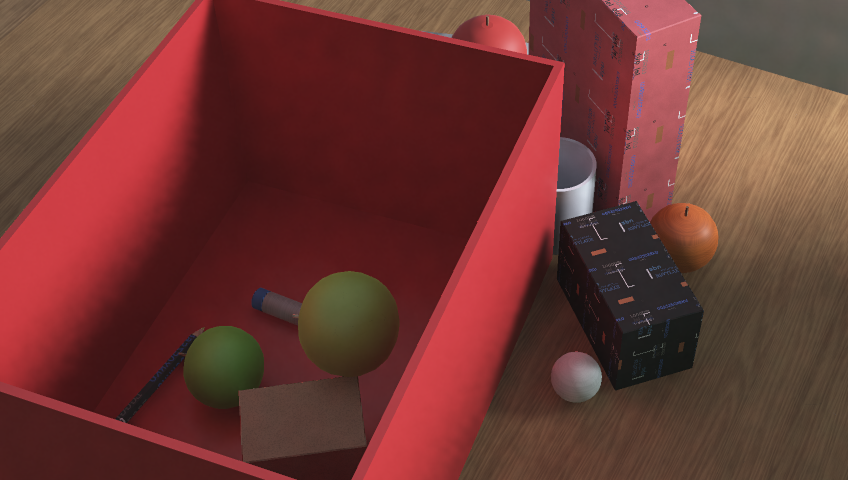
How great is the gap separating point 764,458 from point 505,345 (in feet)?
0.706

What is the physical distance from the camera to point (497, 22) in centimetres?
121.5

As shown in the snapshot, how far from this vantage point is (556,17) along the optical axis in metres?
1.062

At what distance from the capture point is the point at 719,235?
1116 mm

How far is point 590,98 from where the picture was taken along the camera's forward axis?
41.62 inches

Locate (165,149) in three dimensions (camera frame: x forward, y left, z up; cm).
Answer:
(101.0, 20.7, 7.2)

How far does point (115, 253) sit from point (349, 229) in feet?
0.759

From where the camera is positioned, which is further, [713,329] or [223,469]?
[713,329]

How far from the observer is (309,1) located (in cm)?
136.4

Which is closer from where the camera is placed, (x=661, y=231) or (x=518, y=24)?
(x=661, y=231)

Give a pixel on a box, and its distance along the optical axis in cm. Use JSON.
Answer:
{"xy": [304, 428], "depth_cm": 89.1}

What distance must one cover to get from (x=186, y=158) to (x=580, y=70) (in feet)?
1.103

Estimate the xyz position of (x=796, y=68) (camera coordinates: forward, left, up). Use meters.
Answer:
(1.447, -0.427, 0.196)

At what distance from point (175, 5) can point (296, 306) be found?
1.552 feet

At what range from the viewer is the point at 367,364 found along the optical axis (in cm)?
89.6

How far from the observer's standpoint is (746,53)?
1.467 metres

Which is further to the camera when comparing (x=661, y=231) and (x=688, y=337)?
(x=661, y=231)

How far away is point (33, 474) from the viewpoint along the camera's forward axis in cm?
82.9
